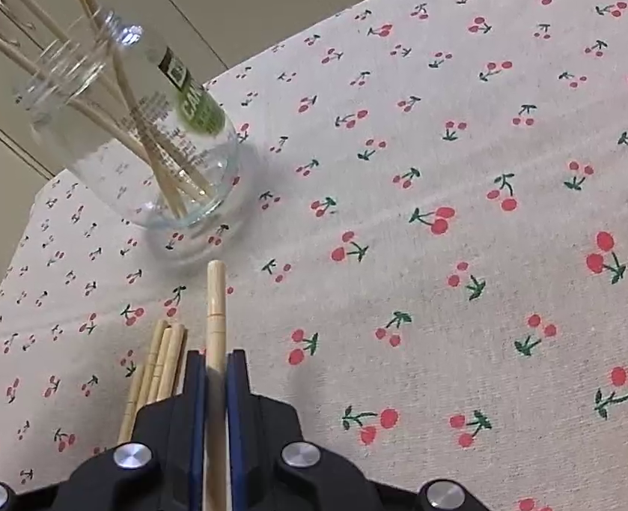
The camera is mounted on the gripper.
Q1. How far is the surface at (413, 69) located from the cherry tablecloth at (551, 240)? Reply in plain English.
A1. About 5.0 inches, straight-line.

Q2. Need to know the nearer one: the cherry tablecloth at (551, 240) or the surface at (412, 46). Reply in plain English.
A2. The cherry tablecloth at (551, 240), it seems.

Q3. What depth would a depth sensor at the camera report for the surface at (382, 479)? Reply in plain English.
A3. Somewhere near 4.9 inches.

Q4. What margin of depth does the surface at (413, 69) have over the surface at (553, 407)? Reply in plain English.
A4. Something like 4.4 inches.

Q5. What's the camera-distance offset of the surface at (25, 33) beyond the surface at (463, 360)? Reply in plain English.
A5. 29.5 inches farther.

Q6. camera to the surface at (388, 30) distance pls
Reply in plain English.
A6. Depth: 10.0 inches.

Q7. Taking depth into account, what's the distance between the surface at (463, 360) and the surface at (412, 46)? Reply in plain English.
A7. Best guess: 7.0 inches.

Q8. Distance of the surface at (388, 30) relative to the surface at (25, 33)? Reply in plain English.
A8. Approximately 41.9 inches.

